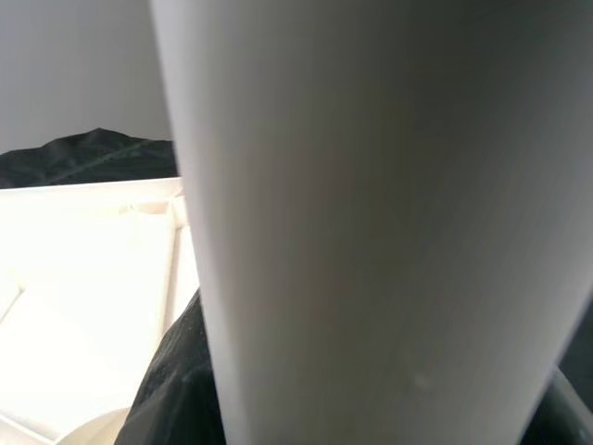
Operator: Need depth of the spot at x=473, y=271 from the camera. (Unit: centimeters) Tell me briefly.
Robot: In this image, the depth of the spot at x=473, y=271 is roughly 5.3 centimeters.
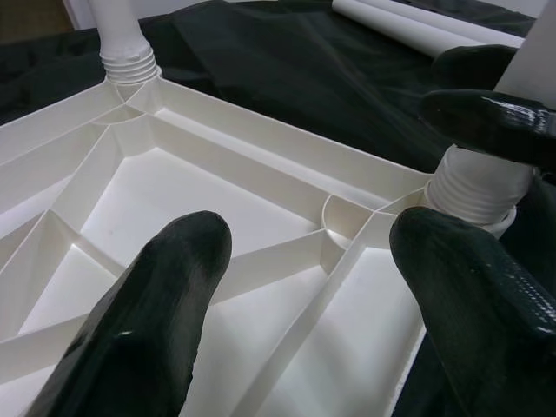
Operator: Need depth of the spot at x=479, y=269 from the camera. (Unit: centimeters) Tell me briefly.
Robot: In this image, the depth of the spot at x=479, y=269 is roughly 6.5 centimeters.
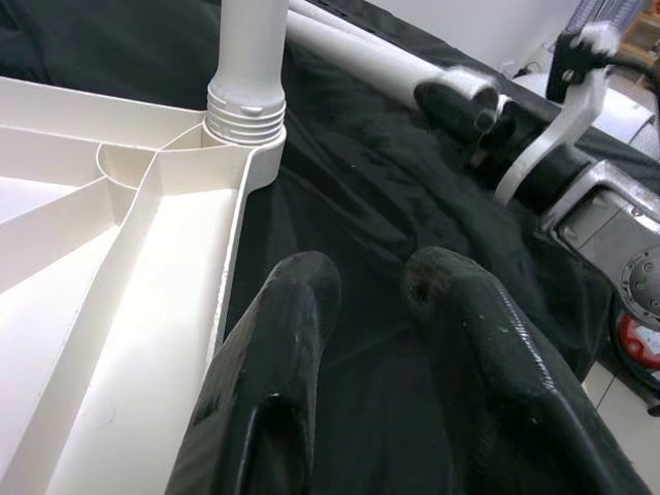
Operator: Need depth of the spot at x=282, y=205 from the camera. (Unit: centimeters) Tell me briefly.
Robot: In this image, the depth of the spot at x=282, y=205 is roughly 29.1 centimeters.
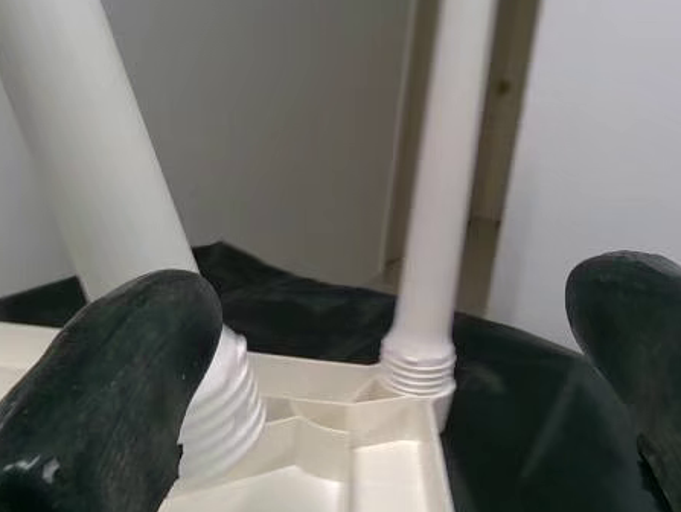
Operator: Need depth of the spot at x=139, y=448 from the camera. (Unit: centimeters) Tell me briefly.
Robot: In this image, the depth of the spot at x=139, y=448 is roughly 7.2 centimeters.
